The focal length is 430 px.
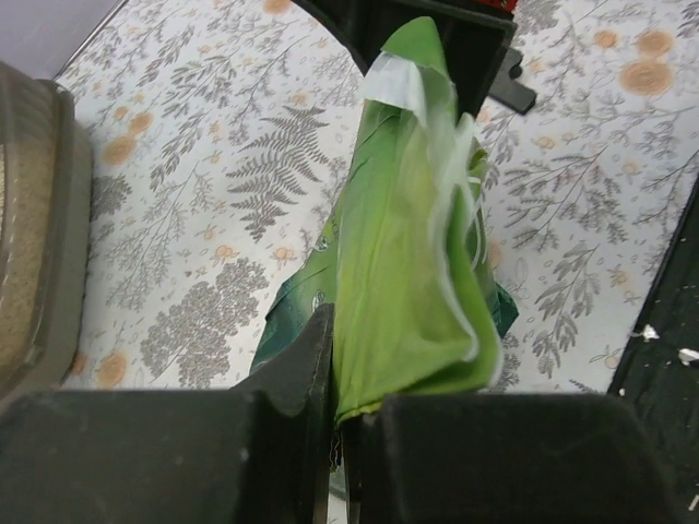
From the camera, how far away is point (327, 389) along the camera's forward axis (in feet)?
0.27

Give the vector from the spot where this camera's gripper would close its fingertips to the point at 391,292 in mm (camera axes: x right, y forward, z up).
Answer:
(11, -68, 13)

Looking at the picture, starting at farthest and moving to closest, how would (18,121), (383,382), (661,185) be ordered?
(18,121), (661,185), (383,382)

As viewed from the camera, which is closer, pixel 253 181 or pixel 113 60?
pixel 253 181

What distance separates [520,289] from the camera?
0.33 m

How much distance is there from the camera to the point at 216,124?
1.519 feet

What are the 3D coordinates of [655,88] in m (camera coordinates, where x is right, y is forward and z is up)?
(0.272, 0.366, 0.153)

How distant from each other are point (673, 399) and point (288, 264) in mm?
297

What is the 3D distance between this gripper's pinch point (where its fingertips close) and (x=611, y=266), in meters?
0.27

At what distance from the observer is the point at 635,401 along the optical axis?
0.28m

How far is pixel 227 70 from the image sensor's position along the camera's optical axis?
1.618 feet

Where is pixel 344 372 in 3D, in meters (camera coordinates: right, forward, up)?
(0.001, 0.086, -0.021)

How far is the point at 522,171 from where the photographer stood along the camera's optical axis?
0.36 meters

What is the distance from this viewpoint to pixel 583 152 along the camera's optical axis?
35.8 cm

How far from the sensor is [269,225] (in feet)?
1.31

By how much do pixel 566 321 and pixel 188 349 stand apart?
0.30 m

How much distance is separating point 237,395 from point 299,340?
0.07 m

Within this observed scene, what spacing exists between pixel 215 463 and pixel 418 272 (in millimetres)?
57

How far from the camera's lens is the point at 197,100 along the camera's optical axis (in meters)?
0.48

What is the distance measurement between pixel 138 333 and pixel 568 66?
0.47 m

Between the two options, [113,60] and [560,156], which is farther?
[113,60]

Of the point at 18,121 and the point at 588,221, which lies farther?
the point at 18,121

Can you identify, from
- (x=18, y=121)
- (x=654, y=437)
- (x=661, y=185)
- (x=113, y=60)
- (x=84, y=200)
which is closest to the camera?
(x=654, y=437)

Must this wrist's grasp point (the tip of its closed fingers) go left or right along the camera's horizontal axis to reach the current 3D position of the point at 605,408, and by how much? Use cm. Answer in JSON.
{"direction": "right", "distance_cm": 2.2}

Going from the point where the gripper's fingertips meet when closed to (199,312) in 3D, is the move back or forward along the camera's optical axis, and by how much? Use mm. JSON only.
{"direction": "forward", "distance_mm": 230}

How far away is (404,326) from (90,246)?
450 millimetres

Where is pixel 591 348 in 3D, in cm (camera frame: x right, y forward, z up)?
(17.7, 30.0, -5.8)
